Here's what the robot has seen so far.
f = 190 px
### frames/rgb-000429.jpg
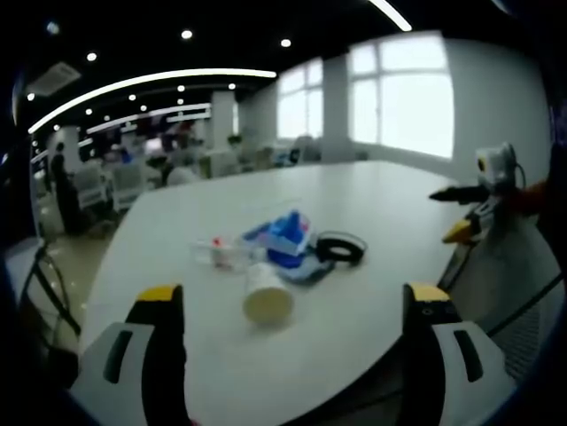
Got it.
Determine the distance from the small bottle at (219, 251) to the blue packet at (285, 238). approximately 5.4 inches
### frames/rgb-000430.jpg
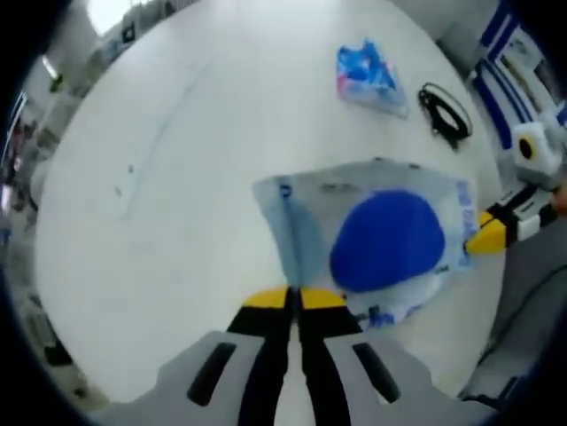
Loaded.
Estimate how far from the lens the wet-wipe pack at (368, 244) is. approximately 5.2 inches
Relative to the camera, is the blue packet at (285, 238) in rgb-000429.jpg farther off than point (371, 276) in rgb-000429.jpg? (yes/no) yes
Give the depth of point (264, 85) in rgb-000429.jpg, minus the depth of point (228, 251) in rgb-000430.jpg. 173.4 inches
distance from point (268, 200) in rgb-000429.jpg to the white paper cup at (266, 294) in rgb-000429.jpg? approximately 21.2 inches
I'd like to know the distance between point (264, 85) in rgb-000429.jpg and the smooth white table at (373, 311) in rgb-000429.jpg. approximately 226.2 inches
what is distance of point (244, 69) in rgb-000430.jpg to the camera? approximately 8.6 inches
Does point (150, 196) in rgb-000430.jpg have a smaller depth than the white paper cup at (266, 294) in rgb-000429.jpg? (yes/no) yes
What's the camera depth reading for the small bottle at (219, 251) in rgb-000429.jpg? approximately 13.5 inches
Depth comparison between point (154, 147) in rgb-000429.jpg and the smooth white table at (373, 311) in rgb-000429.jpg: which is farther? point (154, 147) in rgb-000429.jpg
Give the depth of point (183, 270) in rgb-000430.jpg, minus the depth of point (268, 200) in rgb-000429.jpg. -23.1 inches
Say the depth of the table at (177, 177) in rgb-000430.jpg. approximately 6.9 inches
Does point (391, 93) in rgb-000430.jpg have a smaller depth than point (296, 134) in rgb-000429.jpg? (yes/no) yes
